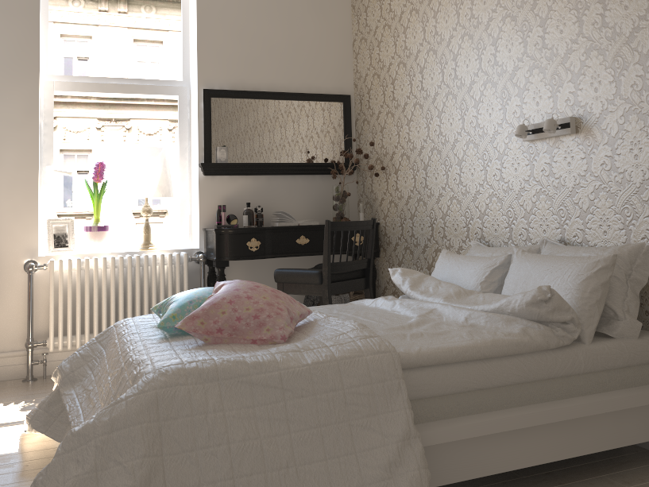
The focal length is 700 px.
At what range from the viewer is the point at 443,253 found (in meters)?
3.44

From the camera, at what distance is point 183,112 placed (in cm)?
477

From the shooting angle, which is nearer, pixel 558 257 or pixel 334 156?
pixel 558 257

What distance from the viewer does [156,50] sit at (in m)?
4.73

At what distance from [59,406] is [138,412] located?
1180 mm

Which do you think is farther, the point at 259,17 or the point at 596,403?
the point at 259,17

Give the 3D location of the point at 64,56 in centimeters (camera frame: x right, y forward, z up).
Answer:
(-170, 452, 122)

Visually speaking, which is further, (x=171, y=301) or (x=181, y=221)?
(x=181, y=221)

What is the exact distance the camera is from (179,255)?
4.39m

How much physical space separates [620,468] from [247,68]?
10.9 feet

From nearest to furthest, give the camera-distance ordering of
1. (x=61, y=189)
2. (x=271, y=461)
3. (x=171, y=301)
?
(x=271, y=461)
(x=171, y=301)
(x=61, y=189)

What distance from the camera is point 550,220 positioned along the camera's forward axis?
3063 millimetres

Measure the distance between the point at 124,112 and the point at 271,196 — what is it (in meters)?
1.12

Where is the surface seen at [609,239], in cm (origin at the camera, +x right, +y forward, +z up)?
(112, 274, 1)

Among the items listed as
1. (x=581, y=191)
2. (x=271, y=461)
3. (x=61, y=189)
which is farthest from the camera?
(x=61, y=189)

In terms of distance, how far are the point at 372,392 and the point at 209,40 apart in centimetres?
326

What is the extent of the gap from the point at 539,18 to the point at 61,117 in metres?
3.05

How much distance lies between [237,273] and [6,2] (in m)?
2.18

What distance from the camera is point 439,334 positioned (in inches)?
92.5

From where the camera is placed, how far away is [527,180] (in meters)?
3.19

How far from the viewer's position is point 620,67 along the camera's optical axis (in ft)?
8.55

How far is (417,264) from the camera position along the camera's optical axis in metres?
4.22

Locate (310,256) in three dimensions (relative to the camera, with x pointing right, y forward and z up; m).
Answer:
(-0.10, 4.88, -0.08)
